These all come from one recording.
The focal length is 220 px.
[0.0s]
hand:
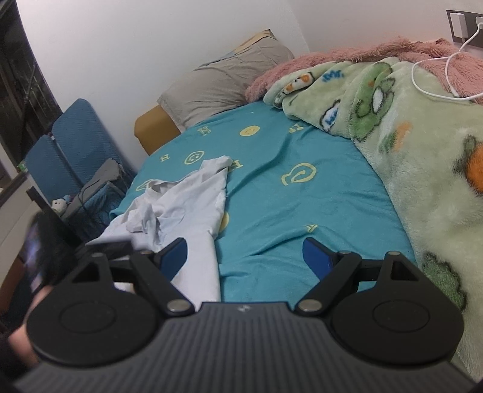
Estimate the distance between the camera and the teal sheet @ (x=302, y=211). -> approx. 361 millimetres
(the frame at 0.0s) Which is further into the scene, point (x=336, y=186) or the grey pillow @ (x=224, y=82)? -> the grey pillow @ (x=224, y=82)
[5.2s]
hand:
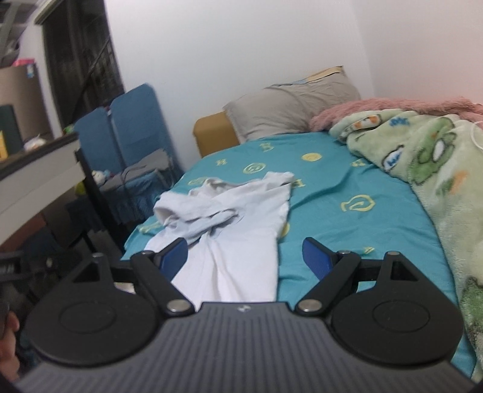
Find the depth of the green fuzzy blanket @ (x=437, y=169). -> approx. 322 millimetres
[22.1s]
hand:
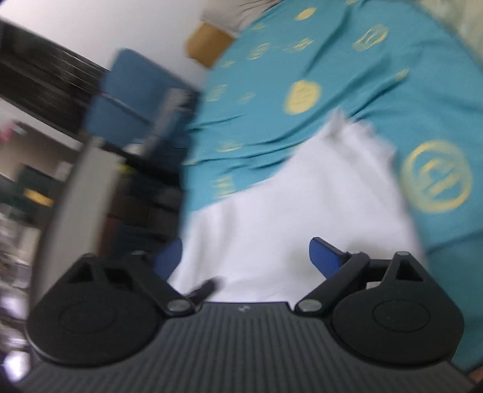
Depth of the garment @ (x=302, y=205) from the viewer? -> approx. 263 millimetres
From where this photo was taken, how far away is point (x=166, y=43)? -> approx. 1081 millimetres
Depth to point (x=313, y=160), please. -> approx. 280 millimetres
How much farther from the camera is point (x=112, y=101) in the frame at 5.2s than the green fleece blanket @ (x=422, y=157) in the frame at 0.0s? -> 1088 millimetres
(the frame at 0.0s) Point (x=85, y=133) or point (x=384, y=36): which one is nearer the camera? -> point (x=384, y=36)
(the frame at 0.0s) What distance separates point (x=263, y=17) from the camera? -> approx. 997 millimetres
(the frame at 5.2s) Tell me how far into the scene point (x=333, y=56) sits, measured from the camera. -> approx. 1079 millimetres
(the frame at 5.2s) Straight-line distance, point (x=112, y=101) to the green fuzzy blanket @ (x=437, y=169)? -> approx. 1694 millimetres
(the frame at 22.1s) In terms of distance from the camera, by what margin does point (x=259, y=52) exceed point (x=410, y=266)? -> approx. 550 millimetres
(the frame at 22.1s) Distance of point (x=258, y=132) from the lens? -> approx. 430 millimetres
